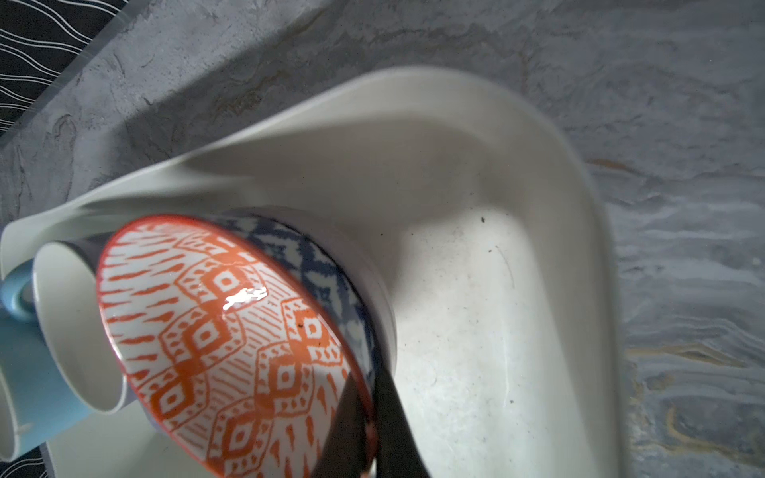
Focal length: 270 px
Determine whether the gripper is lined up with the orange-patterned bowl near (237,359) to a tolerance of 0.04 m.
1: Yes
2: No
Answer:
2
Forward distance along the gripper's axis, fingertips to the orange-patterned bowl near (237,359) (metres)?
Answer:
0.028 m
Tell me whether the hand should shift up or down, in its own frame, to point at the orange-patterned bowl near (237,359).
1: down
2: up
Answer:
1
